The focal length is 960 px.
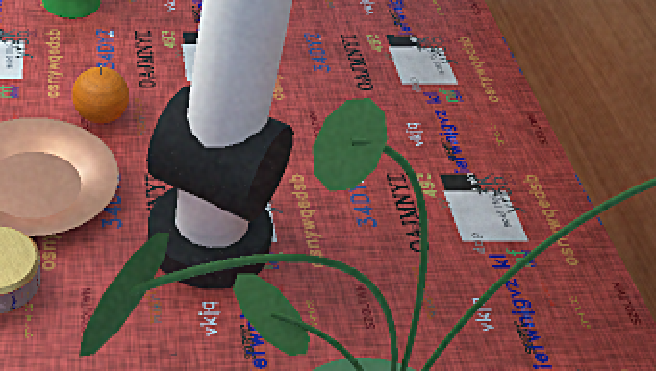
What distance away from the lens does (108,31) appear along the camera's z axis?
117.6cm

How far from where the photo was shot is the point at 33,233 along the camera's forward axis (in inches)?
34.98

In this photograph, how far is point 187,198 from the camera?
34.13 inches

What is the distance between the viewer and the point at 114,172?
3.183 ft

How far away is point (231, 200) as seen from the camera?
0.825 m
